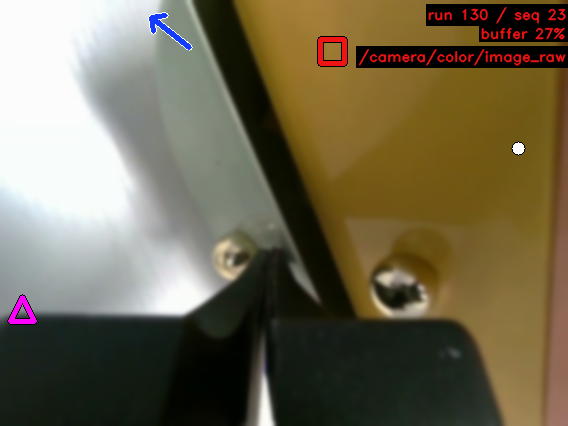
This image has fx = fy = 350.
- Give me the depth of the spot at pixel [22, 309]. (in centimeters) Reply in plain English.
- Depth: 16.1 cm.
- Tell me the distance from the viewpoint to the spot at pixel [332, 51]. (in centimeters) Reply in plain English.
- I'd say 8.9 cm.
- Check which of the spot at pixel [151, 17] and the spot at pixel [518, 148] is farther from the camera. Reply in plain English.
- The spot at pixel [151, 17] is further away.
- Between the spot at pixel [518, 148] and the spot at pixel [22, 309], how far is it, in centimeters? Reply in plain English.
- About 20.2 cm apart.
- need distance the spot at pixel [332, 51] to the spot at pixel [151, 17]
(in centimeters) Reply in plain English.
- 13.4 cm or so.
